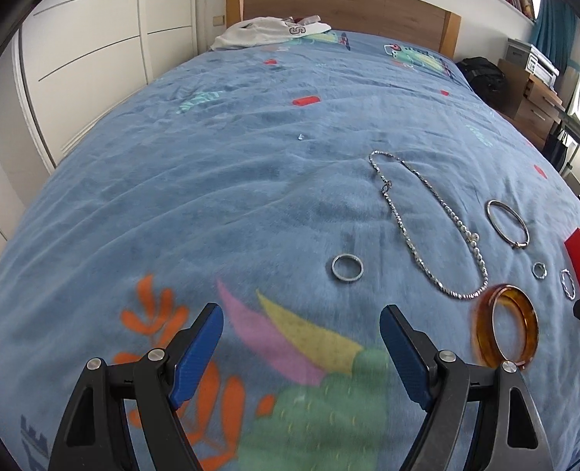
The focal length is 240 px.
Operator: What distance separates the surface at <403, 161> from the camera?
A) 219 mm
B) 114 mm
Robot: A)
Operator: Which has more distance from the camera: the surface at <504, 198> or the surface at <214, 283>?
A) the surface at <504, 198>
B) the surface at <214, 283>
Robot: A)
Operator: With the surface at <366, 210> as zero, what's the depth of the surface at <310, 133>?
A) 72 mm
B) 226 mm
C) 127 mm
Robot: A)
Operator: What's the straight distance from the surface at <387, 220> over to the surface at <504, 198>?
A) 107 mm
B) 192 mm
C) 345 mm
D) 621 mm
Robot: B)
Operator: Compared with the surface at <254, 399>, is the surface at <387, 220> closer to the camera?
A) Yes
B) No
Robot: B)
